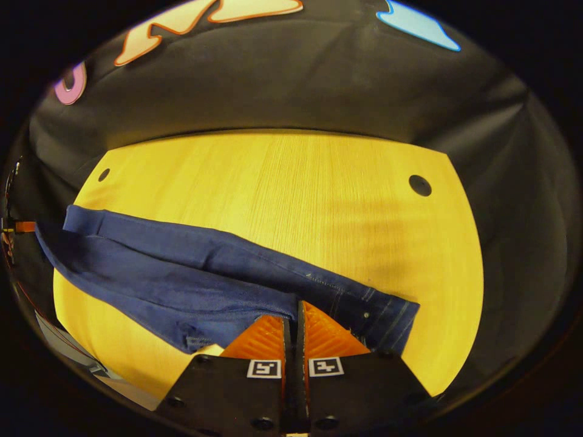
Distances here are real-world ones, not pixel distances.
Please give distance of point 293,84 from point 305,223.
Roughly 0.293 m.
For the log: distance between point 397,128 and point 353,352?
Roughly 0.484 m.
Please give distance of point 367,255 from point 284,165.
Roughly 0.239 m.
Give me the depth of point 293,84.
Roughly 0.280 m.
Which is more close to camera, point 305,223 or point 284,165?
Point 305,223.
